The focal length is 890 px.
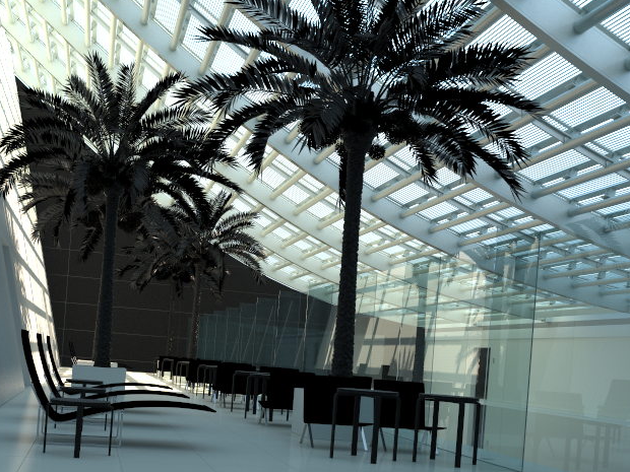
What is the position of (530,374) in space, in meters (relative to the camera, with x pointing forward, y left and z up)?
(9.51, -2.35, -1.49)

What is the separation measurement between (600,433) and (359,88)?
5.53m

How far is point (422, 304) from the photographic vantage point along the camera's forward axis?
40.5 feet

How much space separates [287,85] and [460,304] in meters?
3.93

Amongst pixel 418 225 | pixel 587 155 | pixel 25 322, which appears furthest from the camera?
pixel 418 225

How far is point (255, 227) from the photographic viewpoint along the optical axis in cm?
3676

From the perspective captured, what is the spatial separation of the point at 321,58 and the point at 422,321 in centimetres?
386

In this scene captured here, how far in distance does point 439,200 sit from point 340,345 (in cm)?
1078

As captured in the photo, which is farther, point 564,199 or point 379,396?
point 564,199

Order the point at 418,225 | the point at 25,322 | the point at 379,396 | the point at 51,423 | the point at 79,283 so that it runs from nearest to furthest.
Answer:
the point at 379,396 < the point at 51,423 < the point at 25,322 < the point at 418,225 < the point at 79,283

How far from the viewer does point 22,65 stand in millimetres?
40414

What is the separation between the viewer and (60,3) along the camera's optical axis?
2972 centimetres

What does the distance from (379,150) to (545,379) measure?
5297 millimetres

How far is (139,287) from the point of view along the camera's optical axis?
40.6 m

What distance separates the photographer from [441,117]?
1213cm

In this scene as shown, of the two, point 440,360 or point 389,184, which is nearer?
point 440,360

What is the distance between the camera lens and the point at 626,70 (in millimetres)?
13547

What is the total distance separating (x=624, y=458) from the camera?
7649 millimetres

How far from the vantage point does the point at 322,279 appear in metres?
40.4

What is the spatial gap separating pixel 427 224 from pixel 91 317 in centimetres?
2103

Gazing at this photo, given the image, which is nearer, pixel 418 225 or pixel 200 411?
pixel 200 411

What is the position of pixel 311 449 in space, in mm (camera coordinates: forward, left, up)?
(10312, 41, -2528)

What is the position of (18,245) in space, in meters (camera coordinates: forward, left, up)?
(24.47, 8.10, -0.27)
